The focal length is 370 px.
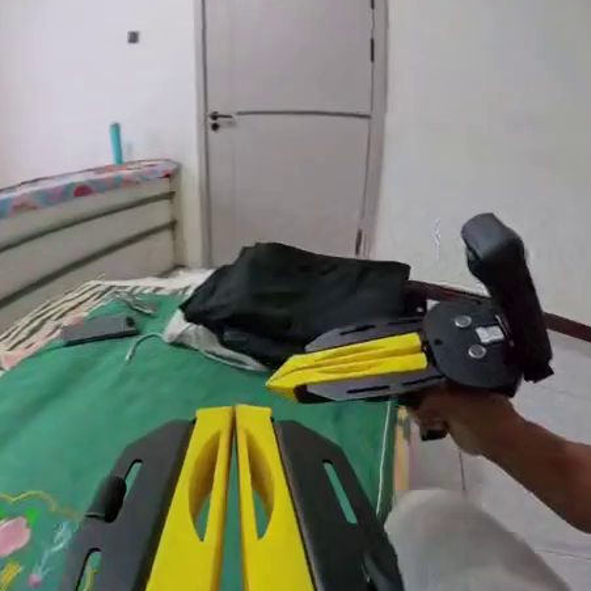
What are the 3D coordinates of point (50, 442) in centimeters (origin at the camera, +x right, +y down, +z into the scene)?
(-37.2, 20.2, 44.1)

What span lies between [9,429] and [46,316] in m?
0.504

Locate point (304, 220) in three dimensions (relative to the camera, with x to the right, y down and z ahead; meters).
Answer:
(0.063, -0.476, 2.386)

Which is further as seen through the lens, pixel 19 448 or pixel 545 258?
pixel 545 258

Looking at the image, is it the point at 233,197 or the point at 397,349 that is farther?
the point at 233,197

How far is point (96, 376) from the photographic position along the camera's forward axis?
61.4cm

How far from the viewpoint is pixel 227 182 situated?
2401 mm

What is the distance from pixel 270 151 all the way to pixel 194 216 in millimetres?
680

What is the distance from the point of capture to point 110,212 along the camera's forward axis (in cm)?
187.9

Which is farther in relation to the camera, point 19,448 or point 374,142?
point 374,142

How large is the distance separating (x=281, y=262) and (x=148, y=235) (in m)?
1.816

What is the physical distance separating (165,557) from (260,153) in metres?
2.436

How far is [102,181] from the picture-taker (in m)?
1.785

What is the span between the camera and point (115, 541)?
0.058 metres

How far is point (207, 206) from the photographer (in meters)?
2.478

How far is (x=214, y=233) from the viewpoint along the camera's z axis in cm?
254.1

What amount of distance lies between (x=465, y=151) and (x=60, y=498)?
7.671ft

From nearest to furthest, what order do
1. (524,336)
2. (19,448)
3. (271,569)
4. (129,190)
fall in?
(271,569)
(524,336)
(19,448)
(129,190)

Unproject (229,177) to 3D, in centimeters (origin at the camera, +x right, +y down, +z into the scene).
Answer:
(-39.8, -78.0, 238.5)

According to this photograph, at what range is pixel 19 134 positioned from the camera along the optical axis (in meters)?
2.464

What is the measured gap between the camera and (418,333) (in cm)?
25.2

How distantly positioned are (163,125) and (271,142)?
73.8cm

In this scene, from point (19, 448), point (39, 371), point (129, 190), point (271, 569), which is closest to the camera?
point (271, 569)
